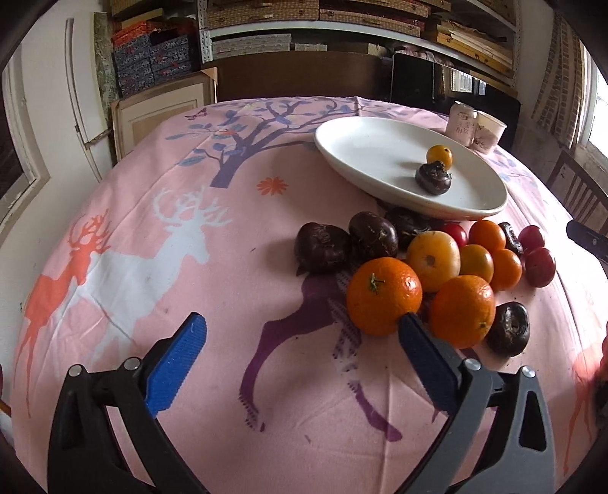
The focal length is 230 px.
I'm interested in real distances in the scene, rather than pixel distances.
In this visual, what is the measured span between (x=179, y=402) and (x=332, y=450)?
9.0cm

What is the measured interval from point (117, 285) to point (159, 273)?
1.68 inches

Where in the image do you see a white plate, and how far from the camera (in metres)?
[365,152], 0.285 metres

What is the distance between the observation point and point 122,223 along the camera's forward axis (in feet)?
0.633

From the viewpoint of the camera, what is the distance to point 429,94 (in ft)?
6.032

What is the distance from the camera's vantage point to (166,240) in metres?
0.183

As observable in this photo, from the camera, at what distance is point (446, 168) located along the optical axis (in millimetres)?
235

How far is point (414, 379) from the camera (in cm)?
11.3

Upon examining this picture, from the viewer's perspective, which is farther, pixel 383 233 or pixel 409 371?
pixel 383 233

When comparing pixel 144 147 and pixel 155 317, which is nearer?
pixel 155 317

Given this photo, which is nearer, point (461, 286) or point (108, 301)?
point (461, 286)

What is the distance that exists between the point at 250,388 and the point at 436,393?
96mm

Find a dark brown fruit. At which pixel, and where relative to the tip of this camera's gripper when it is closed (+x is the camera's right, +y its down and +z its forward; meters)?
[432,177], offset (0.137, -0.110, 0.077)

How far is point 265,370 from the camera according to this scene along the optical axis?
4.75 inches

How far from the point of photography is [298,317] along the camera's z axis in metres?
0.144

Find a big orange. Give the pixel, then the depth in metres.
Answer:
[383, 296], 0.119 metres

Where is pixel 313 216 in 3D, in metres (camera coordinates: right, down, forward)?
(0.011, -0.030, 0.206)

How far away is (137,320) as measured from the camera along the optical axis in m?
0.133

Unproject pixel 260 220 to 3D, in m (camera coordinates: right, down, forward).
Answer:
(-0.035, -0.027, 0.203)

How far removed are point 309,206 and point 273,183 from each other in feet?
0.180
